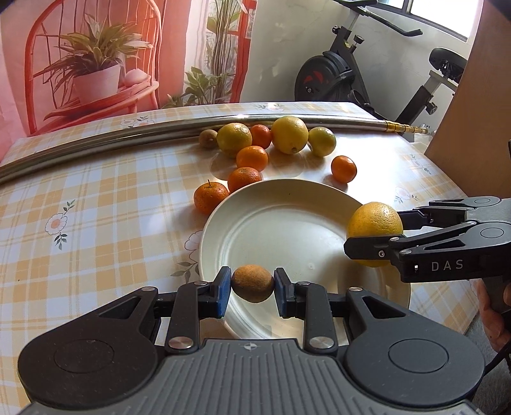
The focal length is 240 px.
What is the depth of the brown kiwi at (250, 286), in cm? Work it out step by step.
True span ≈ 2.2 cm
Edge pixels: (244, 299), (261, 266)
Span in pixels = √((261 - 244)² + (299 - 266)²) = 37 px
Depth = focal length · true span / span in pixels = 240 · 2.2 / 37 = 14.3 cm
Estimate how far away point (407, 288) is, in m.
0.179
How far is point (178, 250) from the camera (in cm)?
20.9
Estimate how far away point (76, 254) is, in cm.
18.3
